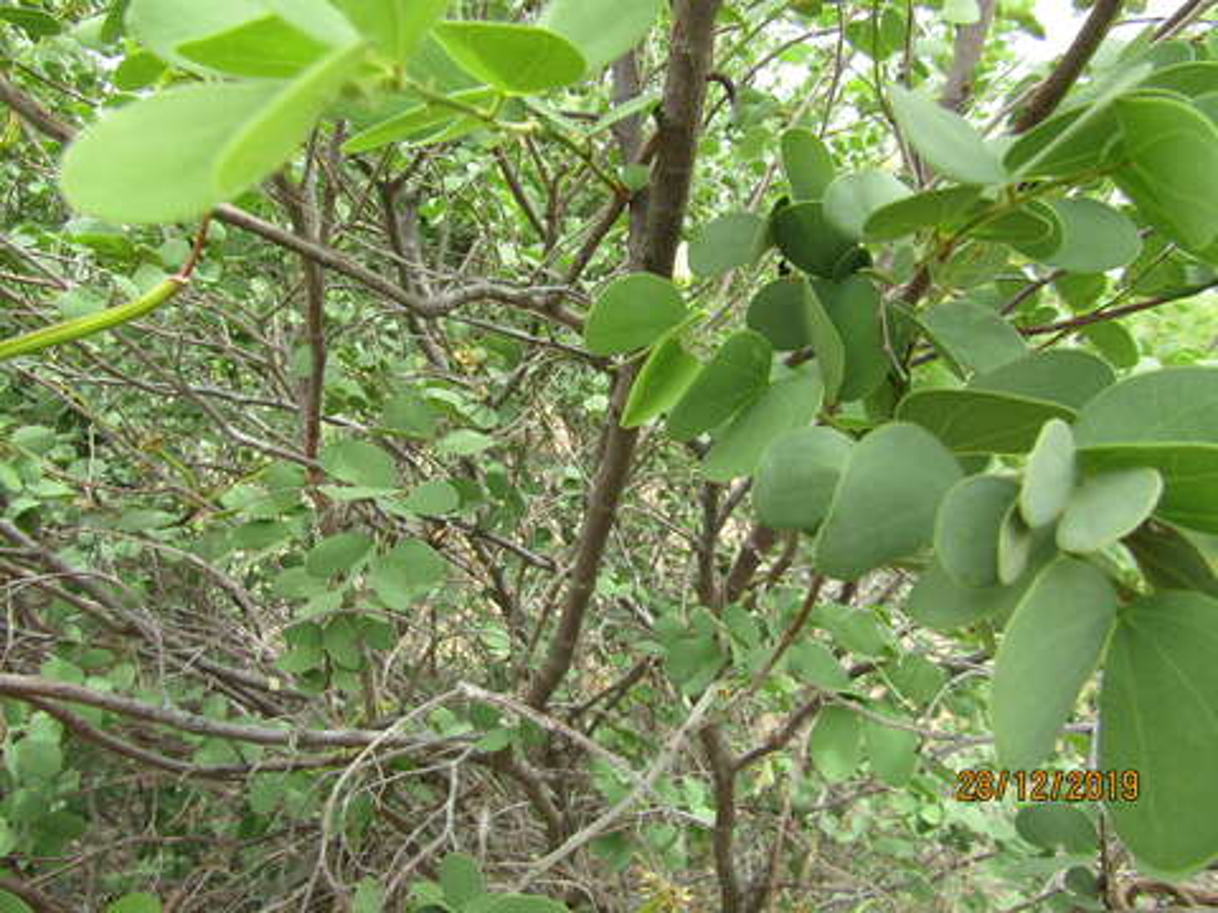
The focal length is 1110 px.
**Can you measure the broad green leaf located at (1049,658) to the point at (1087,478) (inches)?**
1.8 in

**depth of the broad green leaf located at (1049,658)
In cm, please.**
26.6 cm

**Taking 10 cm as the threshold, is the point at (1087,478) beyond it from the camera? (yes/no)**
yes

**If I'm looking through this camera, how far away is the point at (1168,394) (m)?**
0.283 m

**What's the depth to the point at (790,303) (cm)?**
36.2 cm

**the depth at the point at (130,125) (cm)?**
22.4 cm

